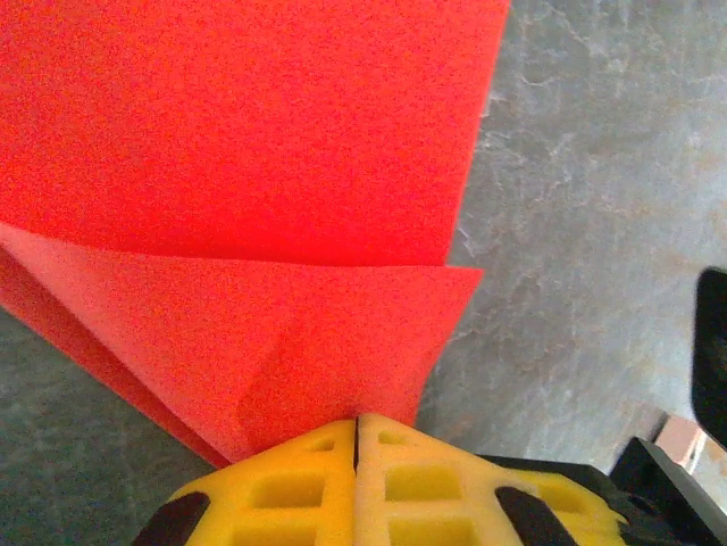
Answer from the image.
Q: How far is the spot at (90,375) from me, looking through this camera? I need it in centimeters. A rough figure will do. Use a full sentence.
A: From where the picture was taken, the spot at (90,375) is about 6 cm away.
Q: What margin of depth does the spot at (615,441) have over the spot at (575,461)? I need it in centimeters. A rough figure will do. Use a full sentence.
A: From the viewpoint, the spot at (615,441) is farther than the spot at (575,461) by approximately 5 cm.
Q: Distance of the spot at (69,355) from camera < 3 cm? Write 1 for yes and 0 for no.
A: 0
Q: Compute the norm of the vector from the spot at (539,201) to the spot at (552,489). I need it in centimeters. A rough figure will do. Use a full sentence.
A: Measured in 3D, the distance from the spot at (539,201) to the spot at (552,489) is 8 cm.
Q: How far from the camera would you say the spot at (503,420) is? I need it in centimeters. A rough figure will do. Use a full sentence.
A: The distance from the camera to the spot at (503,420) is 16 cm.
